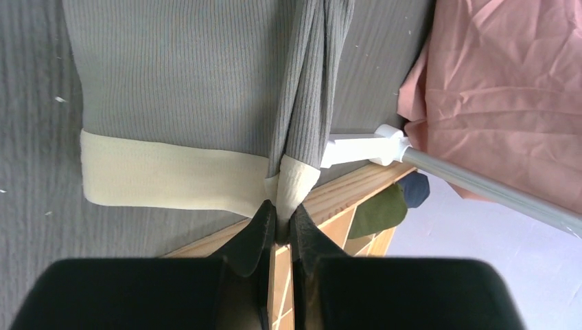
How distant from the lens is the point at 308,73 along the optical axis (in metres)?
0.12

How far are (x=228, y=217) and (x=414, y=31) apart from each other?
13.27 inches

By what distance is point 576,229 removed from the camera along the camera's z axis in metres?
0.30

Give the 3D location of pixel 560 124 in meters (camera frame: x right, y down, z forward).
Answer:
(0.281, -0.046, 0.302)

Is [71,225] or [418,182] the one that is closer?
[71,225]

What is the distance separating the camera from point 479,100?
1.181 feet

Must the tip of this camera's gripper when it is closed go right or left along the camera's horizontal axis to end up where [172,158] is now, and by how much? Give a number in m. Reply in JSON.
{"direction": "left", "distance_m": 0.054}

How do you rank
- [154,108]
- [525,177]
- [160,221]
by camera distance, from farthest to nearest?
[525,177]
[160,221]
[154,108]

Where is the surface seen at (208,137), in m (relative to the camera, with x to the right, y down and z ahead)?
(-0.038, -0.015, 0.143)

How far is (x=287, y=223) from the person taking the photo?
0.11 meters

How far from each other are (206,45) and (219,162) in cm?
5.4

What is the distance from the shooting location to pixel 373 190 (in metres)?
0.38

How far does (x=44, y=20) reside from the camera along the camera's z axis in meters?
0.12

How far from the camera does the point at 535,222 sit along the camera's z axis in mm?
491

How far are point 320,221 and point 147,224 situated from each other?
0.16 meters

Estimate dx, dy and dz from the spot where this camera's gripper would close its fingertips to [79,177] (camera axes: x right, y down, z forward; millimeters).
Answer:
(-109, -14, 8)

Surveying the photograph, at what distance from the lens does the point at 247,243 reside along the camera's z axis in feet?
0.29

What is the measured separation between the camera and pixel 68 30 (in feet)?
0.42

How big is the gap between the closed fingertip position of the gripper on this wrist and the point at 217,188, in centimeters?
3.4

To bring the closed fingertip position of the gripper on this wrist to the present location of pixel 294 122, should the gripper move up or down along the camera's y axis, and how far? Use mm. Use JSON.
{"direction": "up", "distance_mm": 37}

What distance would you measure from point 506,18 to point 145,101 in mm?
370

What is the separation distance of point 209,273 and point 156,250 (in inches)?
8.36

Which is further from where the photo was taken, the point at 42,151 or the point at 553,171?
the point at 553,171

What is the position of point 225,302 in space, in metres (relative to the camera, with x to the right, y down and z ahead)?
(-0.008, 0.016, 0.036)

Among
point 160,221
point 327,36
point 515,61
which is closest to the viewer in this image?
point 327,36

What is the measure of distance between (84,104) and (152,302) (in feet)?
0.46

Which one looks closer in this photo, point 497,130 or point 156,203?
point 156,203
